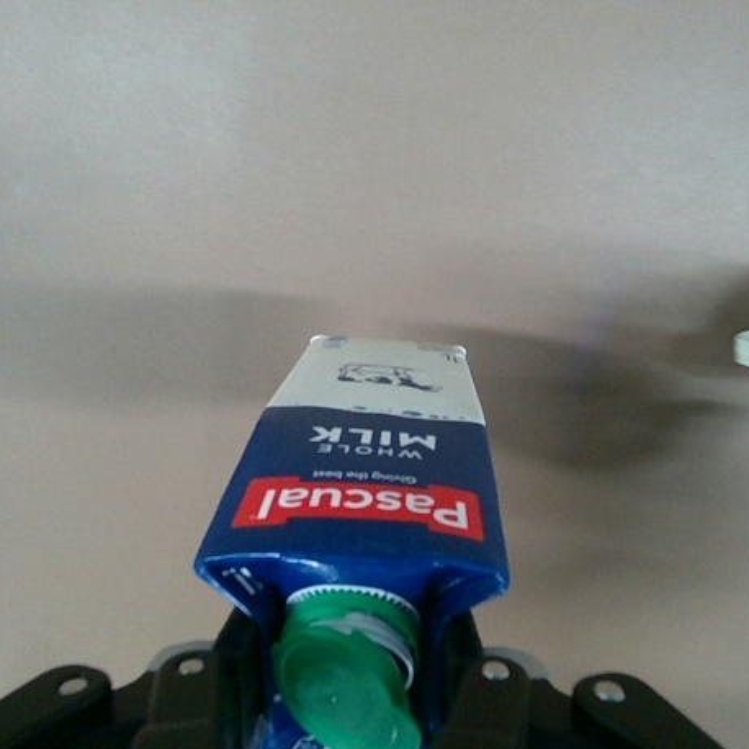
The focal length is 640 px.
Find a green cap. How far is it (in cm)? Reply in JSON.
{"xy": [342, 687], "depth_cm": 12.7}
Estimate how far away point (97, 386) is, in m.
0.462
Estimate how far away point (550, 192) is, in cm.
42.2
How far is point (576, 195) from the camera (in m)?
0.423
